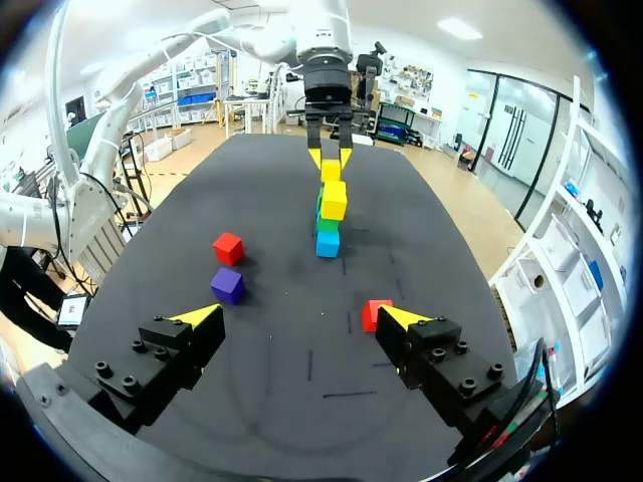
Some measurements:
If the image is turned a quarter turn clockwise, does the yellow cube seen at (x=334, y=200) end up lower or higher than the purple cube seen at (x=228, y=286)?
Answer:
lower
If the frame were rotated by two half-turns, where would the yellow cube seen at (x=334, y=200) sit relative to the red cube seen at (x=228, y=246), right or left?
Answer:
right
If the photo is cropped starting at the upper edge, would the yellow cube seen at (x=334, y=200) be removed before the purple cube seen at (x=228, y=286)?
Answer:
yes
